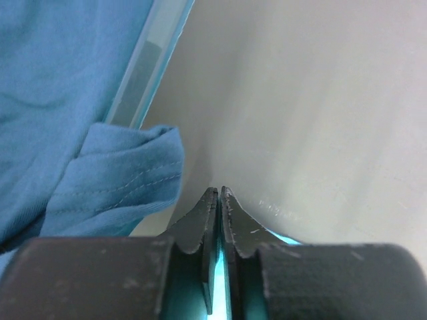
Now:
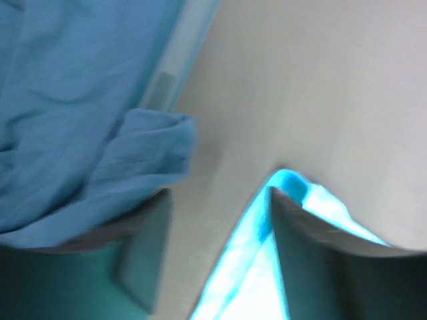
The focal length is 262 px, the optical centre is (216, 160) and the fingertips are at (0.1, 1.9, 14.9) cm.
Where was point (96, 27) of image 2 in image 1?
[67, 17]
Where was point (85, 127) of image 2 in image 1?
[54, 138]
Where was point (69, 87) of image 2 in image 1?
[41, 89]
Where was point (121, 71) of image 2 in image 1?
[93, 71]
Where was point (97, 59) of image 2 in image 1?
[69, 56]
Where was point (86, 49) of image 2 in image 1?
[57, 44]
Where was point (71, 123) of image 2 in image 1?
[42, 131]
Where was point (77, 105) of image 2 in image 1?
[51, 109]
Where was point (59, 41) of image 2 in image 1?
[28, 34]
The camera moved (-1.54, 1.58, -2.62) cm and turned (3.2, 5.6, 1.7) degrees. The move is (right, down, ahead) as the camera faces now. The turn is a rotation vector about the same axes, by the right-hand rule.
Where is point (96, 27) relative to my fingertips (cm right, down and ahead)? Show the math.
Same point in image 1: (67, 17)
Lens distortion: small
With the camera's turn undone = (67, 17) rotated by (-3.2, -5.6, -1.7) degrees = (32, 32)
Shift in x = 32 - 96 = -64 px
Pixels from centre = 32 - 216 = -184 px
Depth = (focal length * move right - pixels from centre * move ahead) / shift = (262 * (-1.54) - (-184) * (-2.62)) / (-64) = (-403.48 - 482.08) / (-64) = -885.56 / (-64) = 13.8 cm
Right of the camera ~ -6.5 cm
Down from the camera ~ -7.1 cm
Offset = (right, down, depth) - fingertips = (-6.5, -7.1, 13.8) - (0.1, 1.9, 14.9) = (-6.6, -9.0, -1.1) cm
Is that point where the fingertips would close? no
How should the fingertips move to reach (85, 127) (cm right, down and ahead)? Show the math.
Same point in image 1: (54, 138)
Lens distortion: small
With the camera's turn undone = (54, 138) rotated by (-3.2, -5.6, -1.7) degrees = (16, 157)
Shift in x = 16 - 85 = -69 px
Pixels from centre = 16 - 216 = -200 px
Depth = (focal length * move right - pixels from centre * move ahead) / shift = (262 * (-1.54) - (-200) * (-2.62)) / (-69) = (-403.48 - 524) / (-69) = -927.48 / (-69) = 13.4 cm
Right of the camera = (x - centre x) * depth / focal length = (85 - 216) * 13.4 / 262 = -6.7 cm
Down from the camera = (y - centre y) * depth / focal length = (127 - 160) * 13.4 / 262 = -1.7 cm
Offset = (right, down, depth) - fingertips = (-6.7, -1.7, 13.4) - (0.1, 1.9, 14.9) = (-6.8, -3.6, -1.5) cm
Is that point where the fingertips would close? no
